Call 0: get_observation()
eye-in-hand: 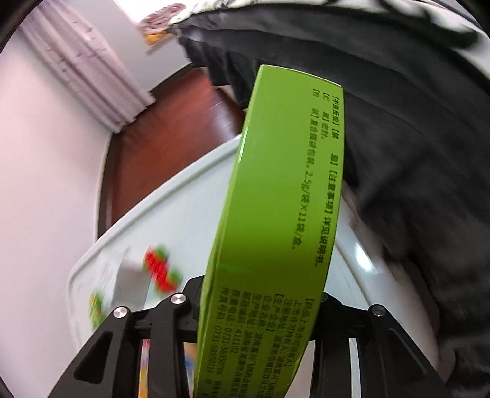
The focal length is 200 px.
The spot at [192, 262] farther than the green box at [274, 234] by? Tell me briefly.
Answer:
0.176m behind.
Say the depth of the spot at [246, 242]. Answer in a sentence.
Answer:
The depth is 0.057m.
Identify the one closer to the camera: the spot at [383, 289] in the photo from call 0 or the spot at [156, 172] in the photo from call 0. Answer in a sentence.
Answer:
The spot at [383, 289] in the photo from call 0 is in front.
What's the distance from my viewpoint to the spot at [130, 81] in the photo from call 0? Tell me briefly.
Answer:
Close to 1.222m.
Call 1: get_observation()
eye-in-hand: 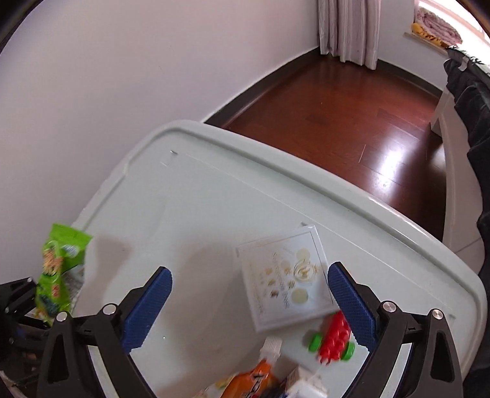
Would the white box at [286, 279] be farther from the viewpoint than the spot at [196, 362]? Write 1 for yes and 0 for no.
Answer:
0
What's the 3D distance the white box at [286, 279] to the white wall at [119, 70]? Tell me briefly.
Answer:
0.658m or so.
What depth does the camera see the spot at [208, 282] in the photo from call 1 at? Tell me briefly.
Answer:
0.184m.
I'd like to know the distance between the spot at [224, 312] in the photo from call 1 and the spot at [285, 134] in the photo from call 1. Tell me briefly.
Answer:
Close to 0.779m.
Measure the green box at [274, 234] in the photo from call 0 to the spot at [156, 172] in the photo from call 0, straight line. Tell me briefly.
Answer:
Looks like 1.067m.
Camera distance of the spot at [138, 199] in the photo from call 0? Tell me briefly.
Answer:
Roughly 0.952m.
